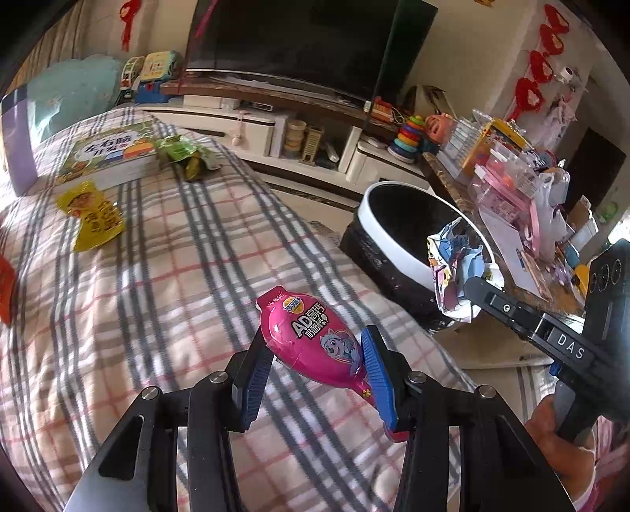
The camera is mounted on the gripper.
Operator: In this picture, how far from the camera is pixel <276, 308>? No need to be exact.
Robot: 113 mm
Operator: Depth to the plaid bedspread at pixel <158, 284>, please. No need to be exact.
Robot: 163 mm
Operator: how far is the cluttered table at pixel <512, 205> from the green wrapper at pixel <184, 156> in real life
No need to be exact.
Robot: 797 mm
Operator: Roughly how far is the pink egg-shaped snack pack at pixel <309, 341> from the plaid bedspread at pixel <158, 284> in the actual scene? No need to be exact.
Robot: 138 mm
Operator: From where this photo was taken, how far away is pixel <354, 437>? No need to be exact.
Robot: 138 mm
